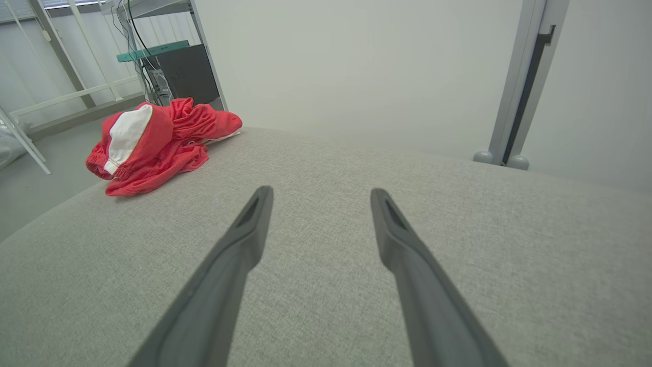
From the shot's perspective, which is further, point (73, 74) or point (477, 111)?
point (73, 74)

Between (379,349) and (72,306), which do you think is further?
(72,306)

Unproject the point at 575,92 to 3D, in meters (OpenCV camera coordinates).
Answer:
(0.458, -0.161, 0.431)

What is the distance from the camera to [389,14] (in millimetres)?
539

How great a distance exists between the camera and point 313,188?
30.4 cm

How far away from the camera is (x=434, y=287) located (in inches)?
2.50

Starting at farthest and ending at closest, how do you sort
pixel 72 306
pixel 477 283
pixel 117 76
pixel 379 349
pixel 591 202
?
pixel 117 76, pixel 591 202, pixel 72 306, pixel 477 283, pixel 379 349

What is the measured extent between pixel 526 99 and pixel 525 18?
14.8 cm

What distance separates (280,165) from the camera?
0.365 meters

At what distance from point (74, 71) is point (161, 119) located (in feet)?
9.218

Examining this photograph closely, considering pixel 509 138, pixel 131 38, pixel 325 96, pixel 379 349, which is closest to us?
pixel 379 349

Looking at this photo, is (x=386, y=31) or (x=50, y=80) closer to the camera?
(x=386, y=31)

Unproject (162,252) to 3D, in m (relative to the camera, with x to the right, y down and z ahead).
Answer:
(-0.163, 0.072, 0.245)

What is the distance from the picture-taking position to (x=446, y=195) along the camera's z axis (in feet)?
0.876

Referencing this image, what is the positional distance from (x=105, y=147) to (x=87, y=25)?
2834 millimetres

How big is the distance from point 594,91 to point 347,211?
51.7cm

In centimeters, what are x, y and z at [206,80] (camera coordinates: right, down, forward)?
(-100.6, -84.5, 209.5)

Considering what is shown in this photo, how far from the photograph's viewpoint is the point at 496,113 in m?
0.519

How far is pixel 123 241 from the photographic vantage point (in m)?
0.269

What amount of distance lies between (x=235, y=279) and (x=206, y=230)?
22.1 cm

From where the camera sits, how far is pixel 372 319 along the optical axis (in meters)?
0.166

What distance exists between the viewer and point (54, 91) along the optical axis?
2.056 meters

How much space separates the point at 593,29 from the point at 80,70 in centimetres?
328.1
